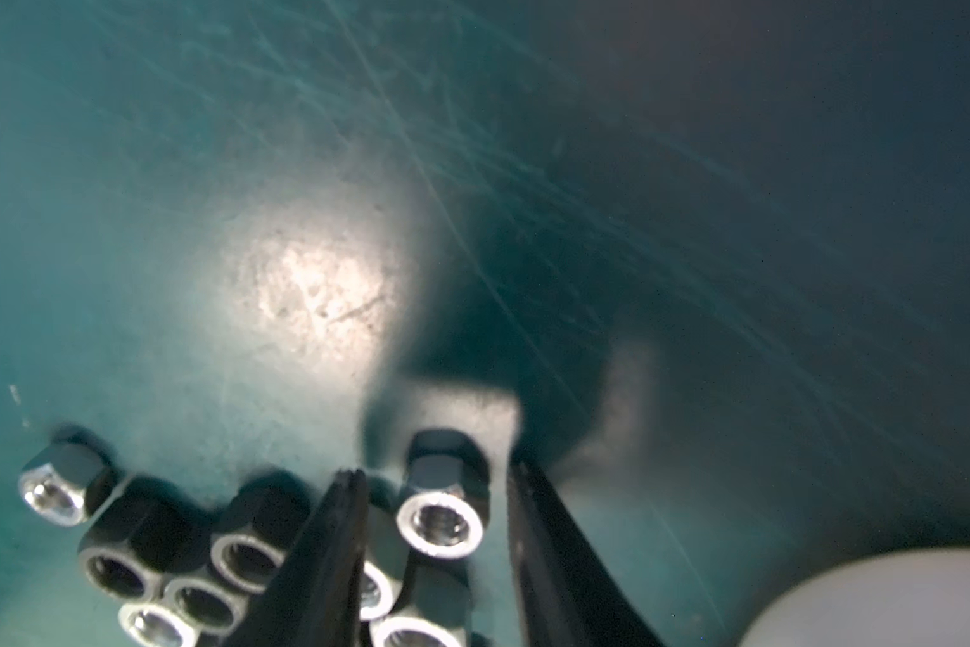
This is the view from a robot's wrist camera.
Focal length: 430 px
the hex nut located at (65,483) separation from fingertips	9.3 cm
